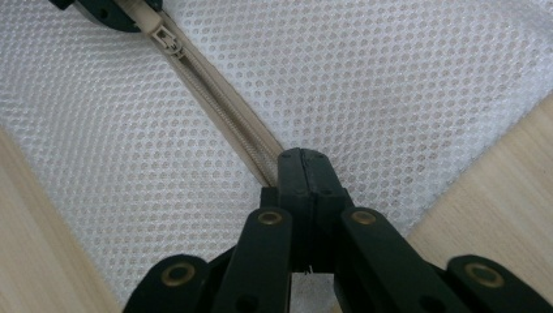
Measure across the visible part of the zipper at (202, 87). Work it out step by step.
Physical size ≈ 1.4 cm
Edge pixels: (193, 95), (220, 74)
Size in the image = √((220 - 193)² + (95 - 74)²) = 34 px
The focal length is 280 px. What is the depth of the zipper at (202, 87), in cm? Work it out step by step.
Depth = focal length · physical size / size in the image = 280 · 1.4 / 34 = 11.5 cm
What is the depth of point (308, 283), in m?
0.094
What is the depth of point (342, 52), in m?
0.115
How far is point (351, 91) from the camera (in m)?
0.114
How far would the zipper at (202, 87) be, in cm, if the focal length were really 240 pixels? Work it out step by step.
Depth = focal length · physical size / size in the image = 240 · 1.4 / 34 = 9.9 cm
